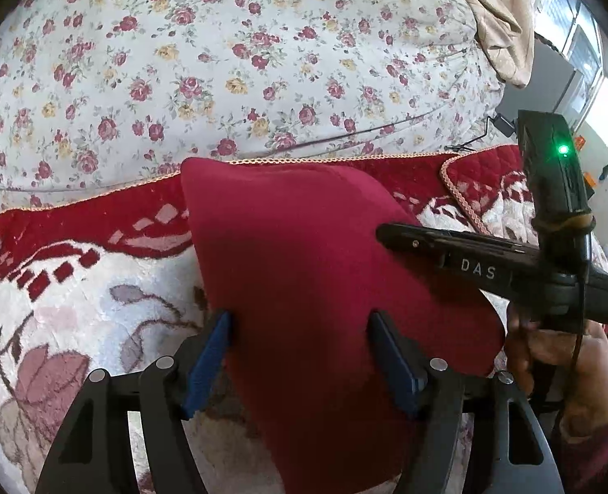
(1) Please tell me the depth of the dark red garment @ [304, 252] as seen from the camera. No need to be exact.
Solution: 5 in
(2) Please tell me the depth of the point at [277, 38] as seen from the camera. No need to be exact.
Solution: 10 in
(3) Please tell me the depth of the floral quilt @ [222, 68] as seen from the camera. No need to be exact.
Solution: 9 in
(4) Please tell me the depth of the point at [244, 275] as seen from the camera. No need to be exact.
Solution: 5 in
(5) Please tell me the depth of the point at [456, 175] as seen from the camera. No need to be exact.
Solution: 14 in
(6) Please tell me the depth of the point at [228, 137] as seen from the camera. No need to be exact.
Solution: 11 in
